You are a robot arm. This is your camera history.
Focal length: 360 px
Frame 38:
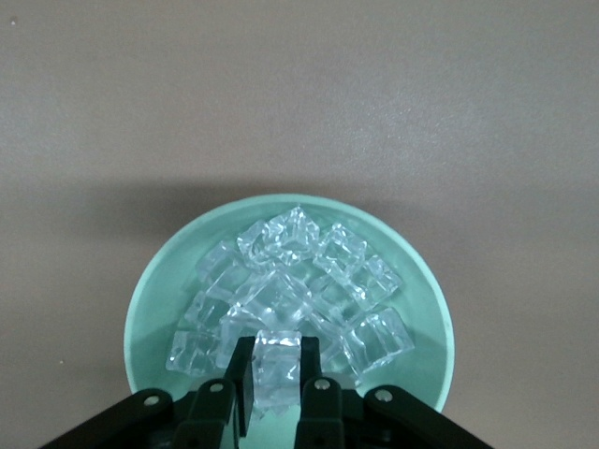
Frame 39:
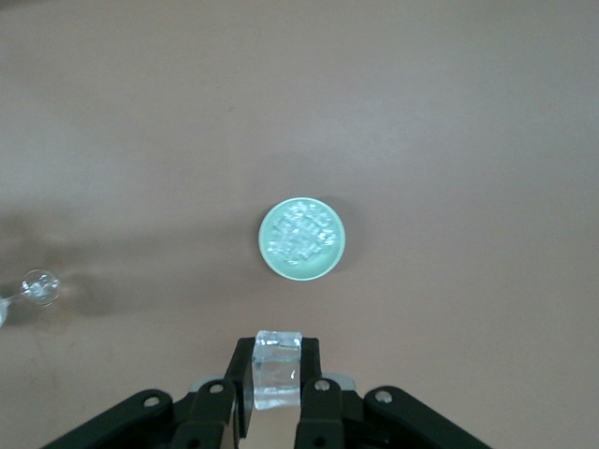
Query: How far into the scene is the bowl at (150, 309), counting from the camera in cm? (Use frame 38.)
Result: 15.7
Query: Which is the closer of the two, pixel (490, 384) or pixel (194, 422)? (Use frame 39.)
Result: pixel (194, 422)
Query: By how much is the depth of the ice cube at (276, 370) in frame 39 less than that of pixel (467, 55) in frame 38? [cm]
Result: 2.9
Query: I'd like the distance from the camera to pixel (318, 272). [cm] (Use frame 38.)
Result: 17.0
